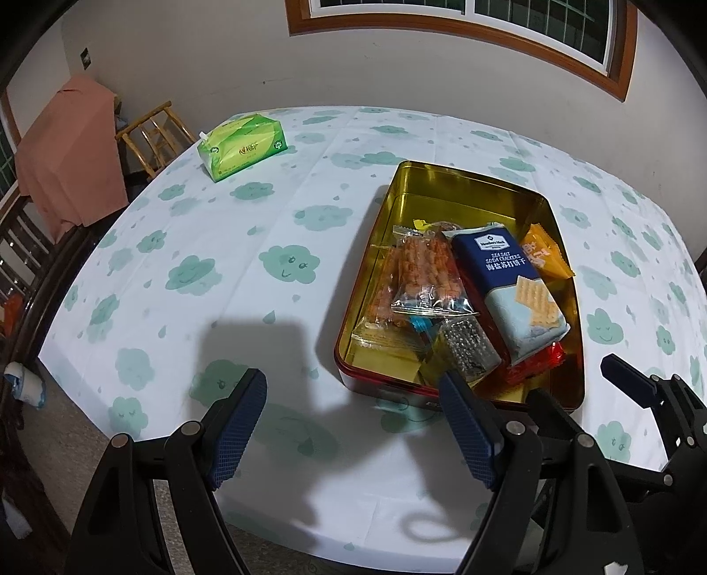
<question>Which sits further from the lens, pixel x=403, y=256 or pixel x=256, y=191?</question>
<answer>pixel x=256, y=191</answer>
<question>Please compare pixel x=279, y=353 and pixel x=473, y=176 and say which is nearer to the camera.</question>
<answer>pixel x=279, y=353</answer>
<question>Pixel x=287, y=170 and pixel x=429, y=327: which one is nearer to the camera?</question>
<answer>pixel x=429, y=327</answer>
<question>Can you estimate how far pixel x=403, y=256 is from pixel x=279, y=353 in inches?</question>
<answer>4.9</answer>
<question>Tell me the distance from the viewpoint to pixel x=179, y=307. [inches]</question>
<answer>9.4</answer>
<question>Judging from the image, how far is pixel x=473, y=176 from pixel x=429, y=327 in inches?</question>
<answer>7.3</answer>
